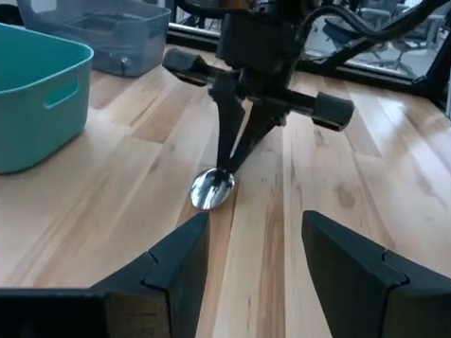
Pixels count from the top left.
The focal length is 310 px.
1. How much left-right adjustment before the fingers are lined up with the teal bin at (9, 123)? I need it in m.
In the left-right direction, the teal bin is displaced from the claw by 0.18 m left.
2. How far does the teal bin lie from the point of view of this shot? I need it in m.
From the lens, the teal bin is about 0.23 m away.
